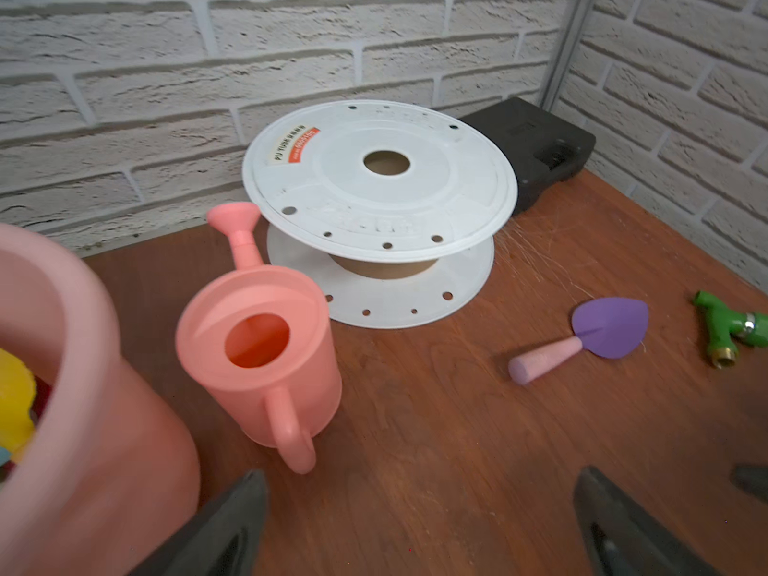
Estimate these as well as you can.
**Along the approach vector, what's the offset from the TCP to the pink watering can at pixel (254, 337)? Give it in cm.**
12.6 cm in the pointing direction.

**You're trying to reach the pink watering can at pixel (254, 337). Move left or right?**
Hmm, left.

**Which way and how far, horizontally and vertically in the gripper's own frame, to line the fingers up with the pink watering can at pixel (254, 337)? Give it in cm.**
Shift 11.6 cm to the left and 3.6 cm down.

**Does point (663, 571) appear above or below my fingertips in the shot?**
Point (663, 571) appears below the fingertips in the shot.

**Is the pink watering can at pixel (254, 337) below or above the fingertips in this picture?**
In the picture, the pink watering can at pixel (254, 337) is above the fingertips.

